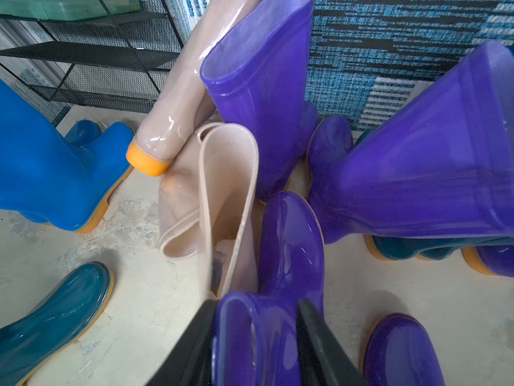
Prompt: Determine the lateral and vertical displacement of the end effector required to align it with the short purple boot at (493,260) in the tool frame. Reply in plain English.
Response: The in-plane displacement from the gripper axis to the short purple boot at (493,260) amounts to 33.7 centimeters to the right and 13.4 centimeters down.

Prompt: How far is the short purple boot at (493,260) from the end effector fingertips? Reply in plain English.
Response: The distance from the fingertips to the short purple boot at (493,260) is 40.3 centimeters.

